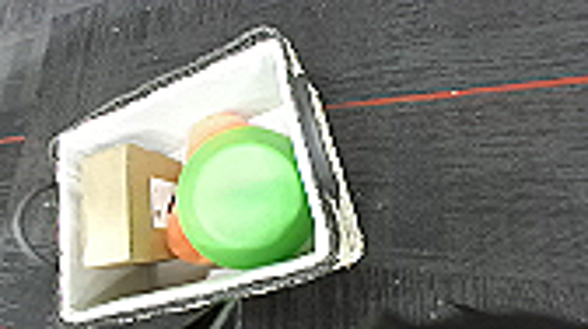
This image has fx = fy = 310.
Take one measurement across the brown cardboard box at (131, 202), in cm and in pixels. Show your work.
Actual span ≈ 16.5 cm
Endpoints: (131, 145), (131, 260)
Apparent span = 260 - 145 = 115 px
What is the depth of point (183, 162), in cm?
55.8
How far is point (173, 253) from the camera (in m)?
0.469
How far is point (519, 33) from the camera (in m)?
0.425
